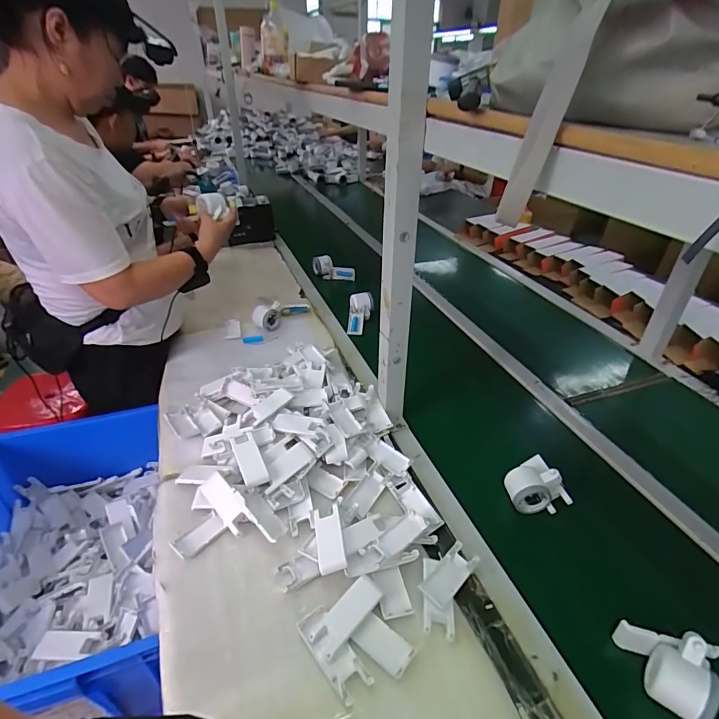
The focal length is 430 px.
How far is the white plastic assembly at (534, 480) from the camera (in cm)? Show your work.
Opposite edges: (525, 461), (551, 514)
Physical span ≈ 9.7 cm
Span in pixels = √((551 - 525)² + (514 - 461)²) = 59 px
Depth = focal length × physical span / span in pixels = 430 × 9.7 / 59 = 70.7 cm
